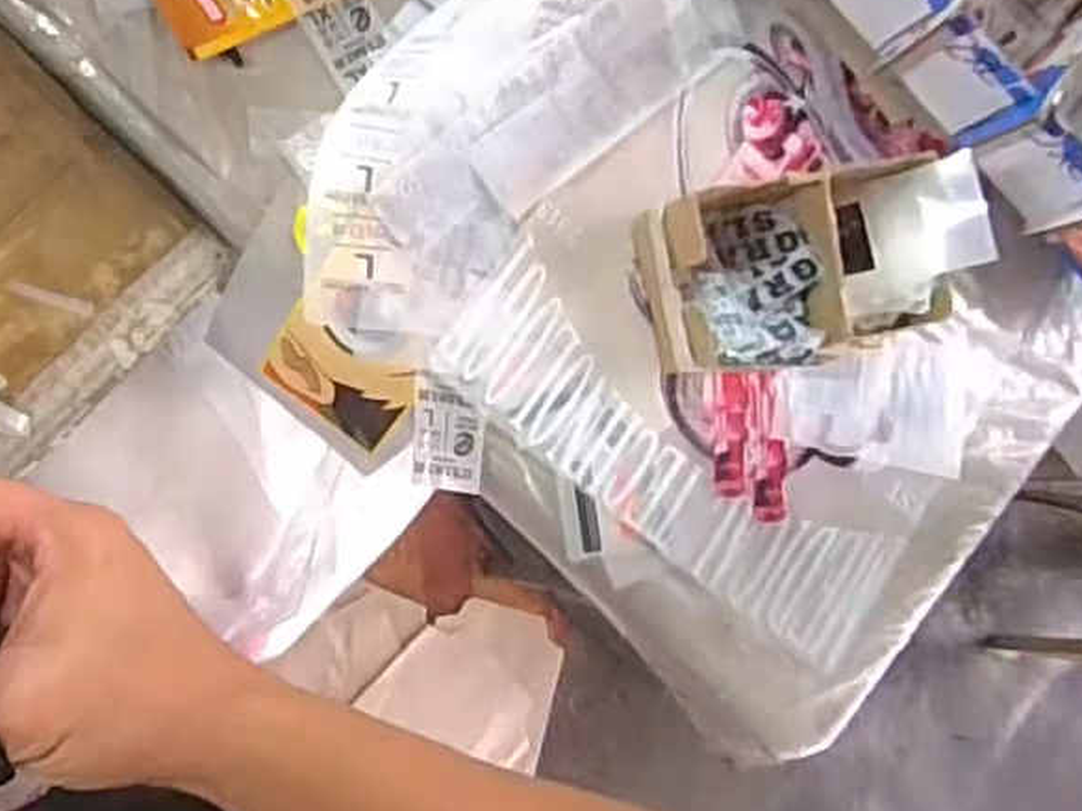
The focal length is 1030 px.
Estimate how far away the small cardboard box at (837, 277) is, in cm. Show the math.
Edge pixels: (639, 295), (996, 240)
Real size ~ 22.2 cm
Size in the image = sqrt((996 - 639)**2 + (295 - 240)**2) = 361 px
Depth = focal length * real size / size in the image = 1030 * 22.2 / 361 = 63.3 cm
